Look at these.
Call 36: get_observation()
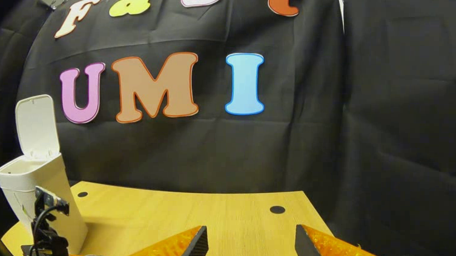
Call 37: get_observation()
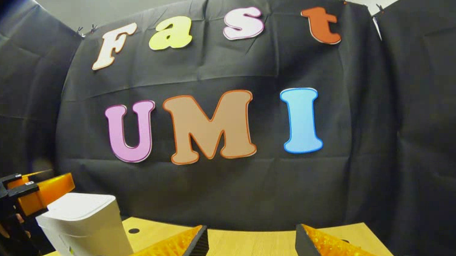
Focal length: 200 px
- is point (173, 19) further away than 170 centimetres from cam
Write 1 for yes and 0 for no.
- 0
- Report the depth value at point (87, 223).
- 26.2 centimetres
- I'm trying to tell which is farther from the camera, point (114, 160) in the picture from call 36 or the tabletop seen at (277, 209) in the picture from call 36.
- point (114, 160) in the picture from call 36
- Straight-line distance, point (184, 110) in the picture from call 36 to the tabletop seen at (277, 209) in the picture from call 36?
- 55.6 centimetres
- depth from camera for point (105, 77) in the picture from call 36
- 76.2 centimetres
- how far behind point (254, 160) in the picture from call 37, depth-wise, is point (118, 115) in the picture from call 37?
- 11.4 centimetres
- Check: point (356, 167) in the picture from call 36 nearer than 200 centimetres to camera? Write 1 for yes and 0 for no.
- 1
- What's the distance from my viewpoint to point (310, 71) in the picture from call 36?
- 78.6 centimetres
